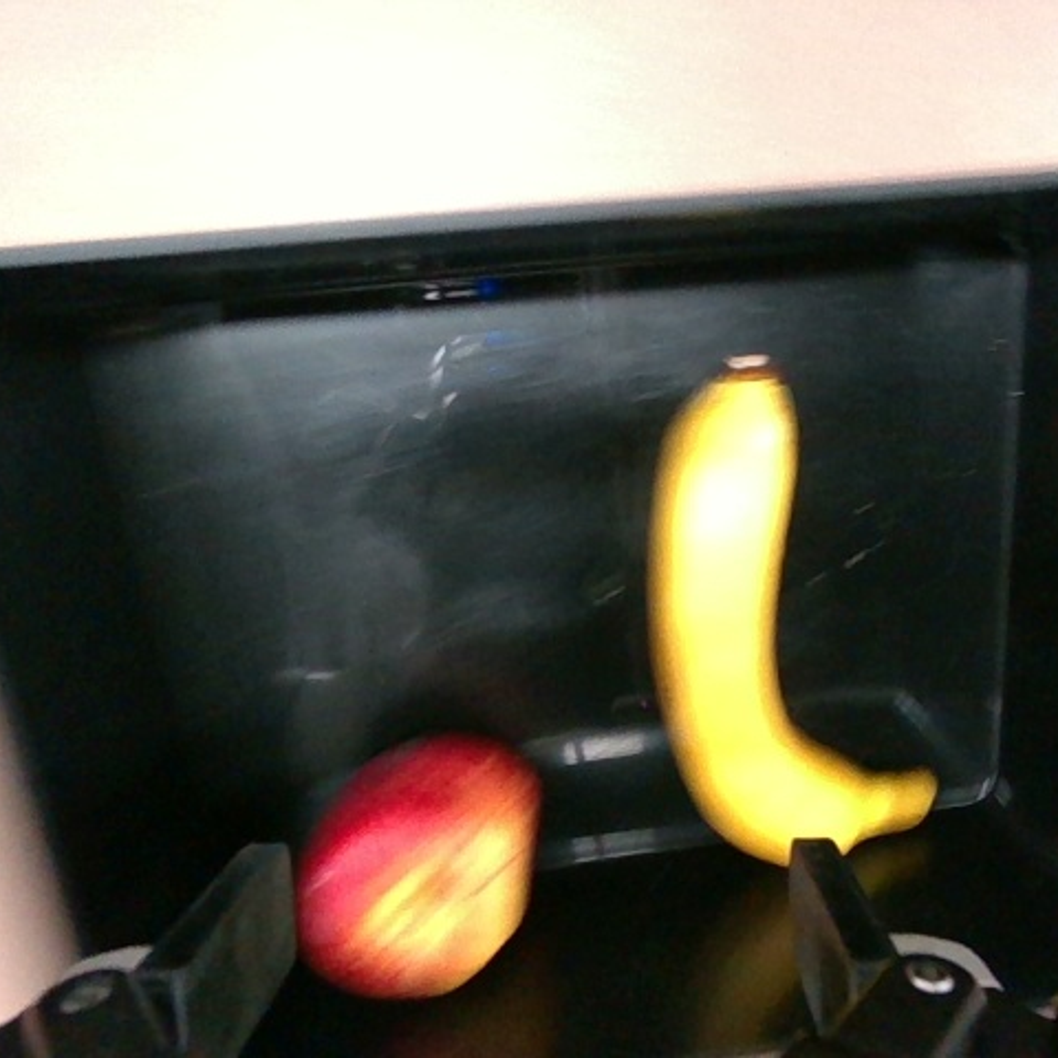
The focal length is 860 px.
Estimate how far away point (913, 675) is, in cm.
33.4
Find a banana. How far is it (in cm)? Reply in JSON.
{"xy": [765, 783], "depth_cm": 29.9}
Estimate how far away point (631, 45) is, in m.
0.27
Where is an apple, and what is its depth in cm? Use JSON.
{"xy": [413, 871], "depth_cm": 25.8}
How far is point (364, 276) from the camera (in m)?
0.26
